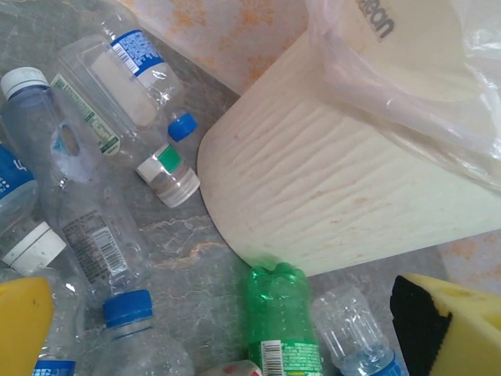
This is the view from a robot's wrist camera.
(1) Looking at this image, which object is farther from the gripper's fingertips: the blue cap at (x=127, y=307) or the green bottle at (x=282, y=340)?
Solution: the green bottle
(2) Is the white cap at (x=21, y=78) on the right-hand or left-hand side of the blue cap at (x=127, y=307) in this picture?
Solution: left
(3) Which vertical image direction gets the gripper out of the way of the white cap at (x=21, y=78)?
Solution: down
